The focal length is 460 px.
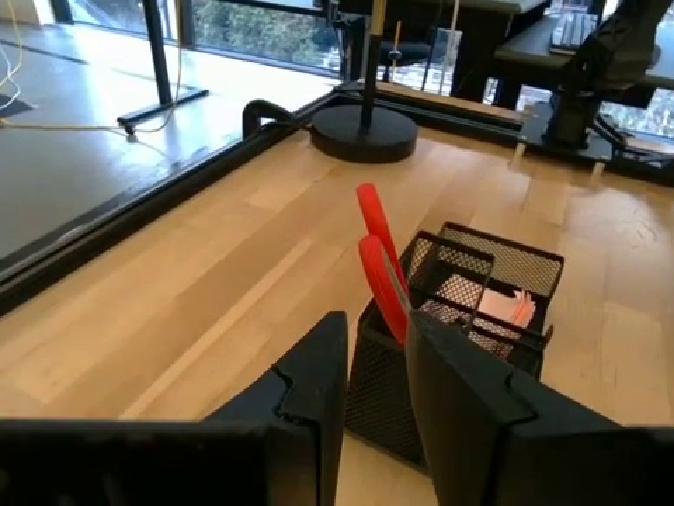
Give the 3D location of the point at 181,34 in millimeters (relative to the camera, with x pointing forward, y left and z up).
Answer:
(3572, 1235, 1733)

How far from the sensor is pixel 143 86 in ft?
10.171

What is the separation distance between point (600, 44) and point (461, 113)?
8.54 inches

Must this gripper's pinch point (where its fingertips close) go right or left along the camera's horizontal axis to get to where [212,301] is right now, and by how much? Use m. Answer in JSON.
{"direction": "left", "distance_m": 0.114}

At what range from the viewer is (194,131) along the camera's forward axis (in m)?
2.615

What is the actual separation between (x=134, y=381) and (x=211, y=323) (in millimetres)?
73

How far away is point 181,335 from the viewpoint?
13.83 inches

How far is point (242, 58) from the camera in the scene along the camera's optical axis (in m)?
3.585

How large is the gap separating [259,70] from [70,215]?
2161mm

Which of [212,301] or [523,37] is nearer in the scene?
[212,301]

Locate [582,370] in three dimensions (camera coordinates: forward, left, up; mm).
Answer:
(359, -192, -92)

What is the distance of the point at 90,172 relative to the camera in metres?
2.144

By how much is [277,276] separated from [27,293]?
0.206 meters

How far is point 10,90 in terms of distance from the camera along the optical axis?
2863mm

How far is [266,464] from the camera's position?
0.115 feet

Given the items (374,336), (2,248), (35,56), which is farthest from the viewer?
(35,56)

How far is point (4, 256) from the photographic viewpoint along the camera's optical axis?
1.615m

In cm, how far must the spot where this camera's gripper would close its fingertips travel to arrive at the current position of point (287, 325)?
26.8

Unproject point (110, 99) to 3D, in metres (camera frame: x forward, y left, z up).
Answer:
(2.869, 1.457, 0.986)

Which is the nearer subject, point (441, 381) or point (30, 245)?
point (441, 381)

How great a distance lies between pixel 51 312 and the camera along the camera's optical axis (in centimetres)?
35.4

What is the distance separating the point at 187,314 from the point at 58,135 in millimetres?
2599

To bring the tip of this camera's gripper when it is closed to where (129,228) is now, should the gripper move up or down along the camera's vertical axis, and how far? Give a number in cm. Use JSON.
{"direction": "up", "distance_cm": 4.4}

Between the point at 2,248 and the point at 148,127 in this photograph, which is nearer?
the point at 2,248

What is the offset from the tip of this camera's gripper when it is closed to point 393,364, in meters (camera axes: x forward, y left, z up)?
(0.135, -0.023, -0.040)

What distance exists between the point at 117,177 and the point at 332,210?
194.4 cm

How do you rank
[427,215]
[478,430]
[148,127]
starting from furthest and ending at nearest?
[148,127]
[427,215]
[478,430]
